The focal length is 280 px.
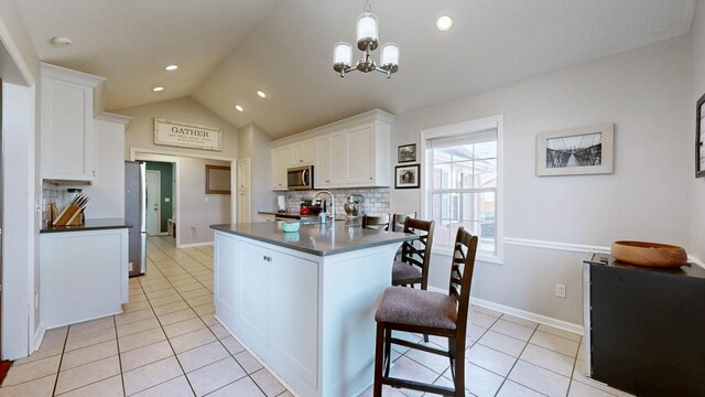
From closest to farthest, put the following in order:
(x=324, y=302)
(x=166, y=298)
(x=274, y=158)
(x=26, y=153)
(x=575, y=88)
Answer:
(x=324, y=302) → (x=26, y=153) → (x=575, y=88) → (x=166, y=298) → (x=274, y=158)

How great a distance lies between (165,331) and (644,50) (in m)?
4.56

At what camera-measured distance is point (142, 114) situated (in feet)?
16.8

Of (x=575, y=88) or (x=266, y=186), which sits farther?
(x=266, y=186)

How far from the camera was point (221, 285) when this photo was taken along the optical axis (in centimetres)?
262

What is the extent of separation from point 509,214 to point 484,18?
1.85m

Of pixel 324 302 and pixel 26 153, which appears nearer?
pixel 324 302

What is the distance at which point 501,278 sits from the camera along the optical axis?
298 centimetres

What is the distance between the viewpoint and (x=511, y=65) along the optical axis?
8.93 feet

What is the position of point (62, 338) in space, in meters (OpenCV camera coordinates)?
(-2.39, 1.15, 2.34)

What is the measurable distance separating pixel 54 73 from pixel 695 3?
5000 millimetres

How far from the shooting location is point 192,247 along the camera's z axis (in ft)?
20.9

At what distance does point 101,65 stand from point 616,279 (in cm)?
481

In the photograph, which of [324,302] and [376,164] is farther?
[376,164]

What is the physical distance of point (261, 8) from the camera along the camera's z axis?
307 centimetres

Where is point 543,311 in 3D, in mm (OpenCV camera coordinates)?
(1819, 1075, 2697)

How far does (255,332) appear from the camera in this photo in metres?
2.11

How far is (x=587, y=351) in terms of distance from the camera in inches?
73.3

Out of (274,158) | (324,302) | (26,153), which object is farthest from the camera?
(274,158)

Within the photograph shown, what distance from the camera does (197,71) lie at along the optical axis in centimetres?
429

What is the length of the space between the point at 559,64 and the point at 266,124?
4712mm

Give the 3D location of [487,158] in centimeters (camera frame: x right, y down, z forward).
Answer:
(152, -45, 319)

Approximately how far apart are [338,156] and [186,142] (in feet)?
10.7
